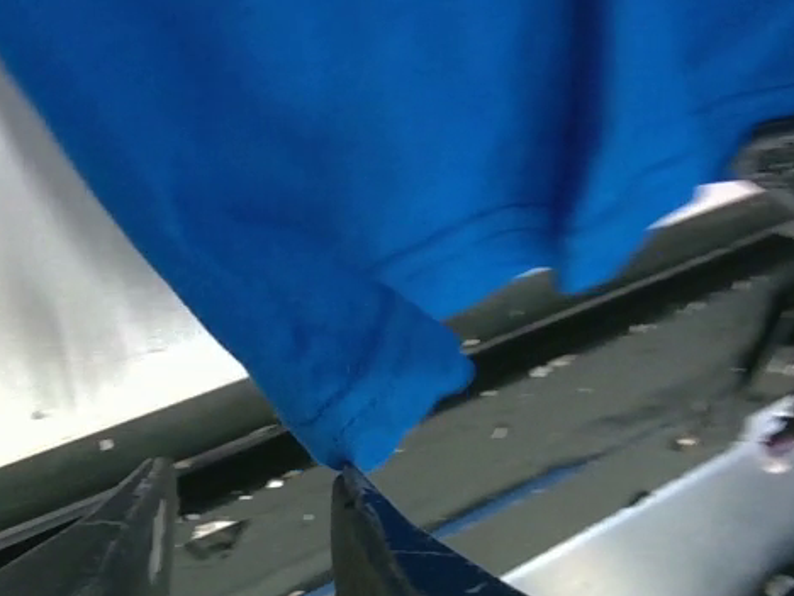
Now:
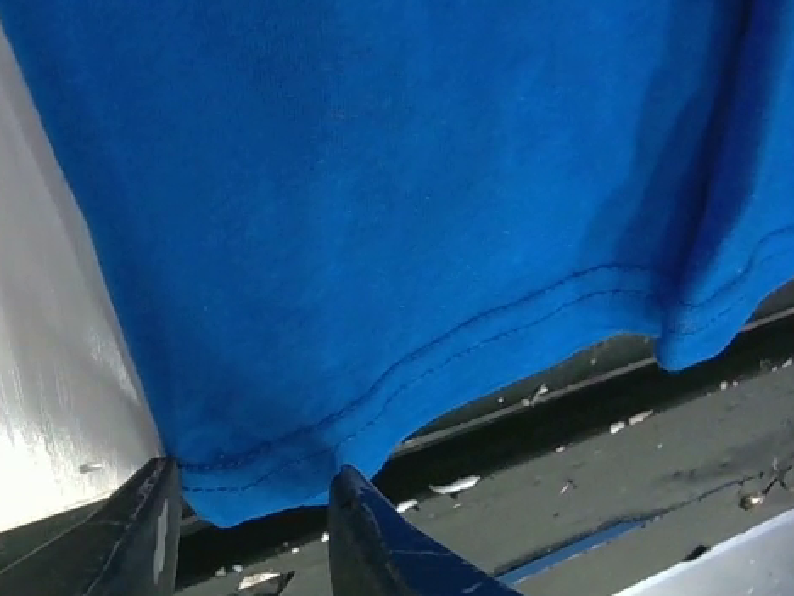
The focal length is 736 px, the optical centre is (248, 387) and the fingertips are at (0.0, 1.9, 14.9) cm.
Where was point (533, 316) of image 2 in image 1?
[443, 254]
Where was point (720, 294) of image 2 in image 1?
[602, 220]
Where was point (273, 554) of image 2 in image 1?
[226, 502]
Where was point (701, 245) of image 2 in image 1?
[580, 184]
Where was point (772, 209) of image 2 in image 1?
[638, 149]
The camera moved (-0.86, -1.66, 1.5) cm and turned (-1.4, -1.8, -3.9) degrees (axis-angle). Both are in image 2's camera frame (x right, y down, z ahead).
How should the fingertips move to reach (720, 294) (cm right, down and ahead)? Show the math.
In image 1: (602, 220)
Lens distortion: small
Corrected for the turn = (602, 220) rotated by (1.4, 1.8, 3.9) degrees = (644, 224)
Disparity in x = 644 - 720 = -76 px
Pixels from centre = 644 - 248 = 396 px
Depth = (focal length × move right - pixels from centre × move ahead) / disparity = (736 × (-0.86) - 396 × 1.5) / (-76) = (-632.96 - 594) / (-76) = -1226.96 / (-76) = 16.1 cm
Right of the camera = (x - centre x) × depth / focal length = (720 - 248) × 16.1 / 736 = 10.3 cm
Down from the camera = (y - centre y) × depth / focal length = (294 - 387) × 16.1 / 736 = -2.0 cm
Offset = (right, down, depth) - fingertips = (10.3, -2.0, 16.1) - (0.0, 1.9, 14.9) = (10.3, -3.9, 1.2) cm
Between the fingers? no
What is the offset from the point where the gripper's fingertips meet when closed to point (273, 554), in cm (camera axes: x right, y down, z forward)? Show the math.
In image 1: (226, 502)
Lens distortion: small
Corrected for the turn = (226, 502) rotated by (1.4, 1.8, 3.9) degrees = (242, 483)
Disparity in y = 483 - 554 = -71 px
Pixels from centre = 483 - 387 = 96 px
Depth = (focal length × move down - pixels from centre × move ahead) / disparity = (736 × (-1.66) - 96 × 1.5) / (-71) = (-1221.76 - 144) / (-71) = -1365.76 / (-71) = 19.2 cm
Right of the camera = (x - centre x) × depth / focal length = (273 - 248) × 19.2 / 736 = 0.7 cm
Down from the camera = (y - centre y) × depth / focal length = (554 - 387) × 19.2 / 736 = 4.4 cm
Offset = (right, down, depth) - fingertips = (0.7, 4.4, 19.2) - (0.0, 1.9, 14.9) = (0.7, 2.5, 4.3) cm
Between the fingers? no
